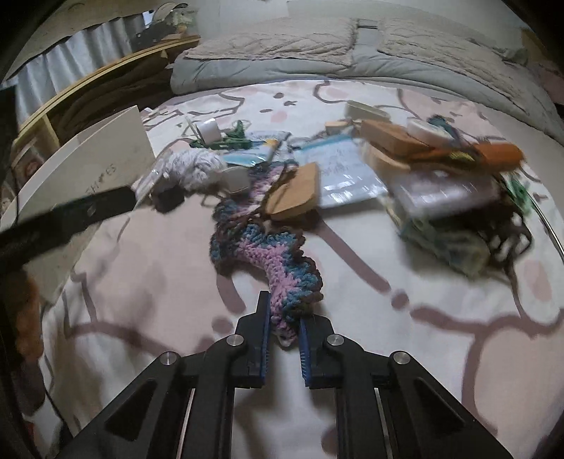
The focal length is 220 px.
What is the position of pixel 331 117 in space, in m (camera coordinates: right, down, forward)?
(0.075, -0.200, 0.301)

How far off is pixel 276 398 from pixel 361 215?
0.462 ft

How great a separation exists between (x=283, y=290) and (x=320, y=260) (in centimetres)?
5.2

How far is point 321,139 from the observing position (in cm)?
21.7

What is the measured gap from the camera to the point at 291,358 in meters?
0.106

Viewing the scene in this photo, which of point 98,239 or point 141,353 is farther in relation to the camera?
point 98,239

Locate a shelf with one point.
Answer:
(88, 102)

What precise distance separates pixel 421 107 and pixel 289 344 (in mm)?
477

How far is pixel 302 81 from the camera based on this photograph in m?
0.392

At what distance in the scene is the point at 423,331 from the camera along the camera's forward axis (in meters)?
0.103

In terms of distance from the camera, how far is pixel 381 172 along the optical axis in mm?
166

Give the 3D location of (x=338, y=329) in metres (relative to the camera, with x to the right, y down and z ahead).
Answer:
(0.031, 0.049, 0.114)

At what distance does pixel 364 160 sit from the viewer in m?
0.177

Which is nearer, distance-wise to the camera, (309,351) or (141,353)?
(309,351)

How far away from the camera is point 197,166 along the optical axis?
0.662ft

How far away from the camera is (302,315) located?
0.092 m

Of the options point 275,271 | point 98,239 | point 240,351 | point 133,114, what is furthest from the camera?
point 133,114

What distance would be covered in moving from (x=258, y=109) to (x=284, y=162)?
10.51 inches
